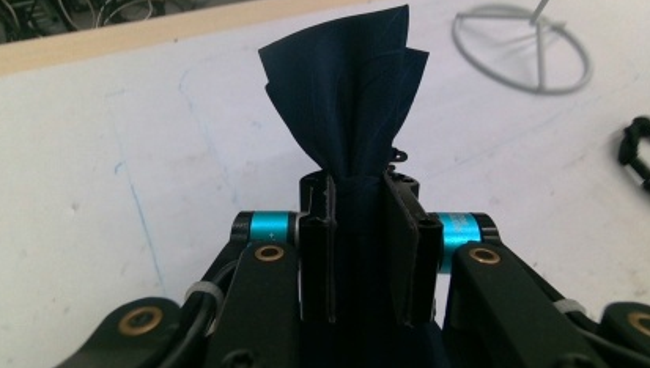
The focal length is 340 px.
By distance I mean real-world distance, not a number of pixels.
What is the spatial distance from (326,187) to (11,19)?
57.16 inches

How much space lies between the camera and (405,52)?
8.7cm

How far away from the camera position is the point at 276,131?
0.246 m

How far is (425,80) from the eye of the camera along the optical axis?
295mm

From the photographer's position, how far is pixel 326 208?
75 mm

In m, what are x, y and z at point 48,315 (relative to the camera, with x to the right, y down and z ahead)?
(-0.137, 0.065, 0.167)

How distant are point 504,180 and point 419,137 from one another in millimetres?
67

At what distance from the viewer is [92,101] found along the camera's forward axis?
0.243 metres

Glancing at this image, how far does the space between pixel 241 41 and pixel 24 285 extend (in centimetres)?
23.0

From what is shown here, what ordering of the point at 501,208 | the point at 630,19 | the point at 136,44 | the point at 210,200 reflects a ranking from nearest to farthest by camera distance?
the point at 210,200 < the point at 501,208 < the point at 136,44 < the point at 630,19

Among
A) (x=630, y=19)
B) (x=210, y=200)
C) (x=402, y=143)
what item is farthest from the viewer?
(x=630, y=19)

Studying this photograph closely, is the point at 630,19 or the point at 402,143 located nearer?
the point at 402,143

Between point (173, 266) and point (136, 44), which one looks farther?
point (136, 44)

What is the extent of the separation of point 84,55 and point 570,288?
15.92 inches

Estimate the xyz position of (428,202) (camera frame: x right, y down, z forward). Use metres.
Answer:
(0.069, 0.012, 0.227)

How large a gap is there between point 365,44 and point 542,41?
0.353 m

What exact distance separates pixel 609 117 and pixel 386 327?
33.3cm

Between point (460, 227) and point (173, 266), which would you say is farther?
point (173, 266)

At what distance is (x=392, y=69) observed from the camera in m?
0.084

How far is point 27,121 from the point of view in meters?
0.228

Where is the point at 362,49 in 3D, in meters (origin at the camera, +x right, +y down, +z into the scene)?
(0.009, -0.033, 0.084)

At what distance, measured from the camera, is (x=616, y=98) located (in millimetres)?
312

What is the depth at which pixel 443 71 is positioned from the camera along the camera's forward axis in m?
0.305
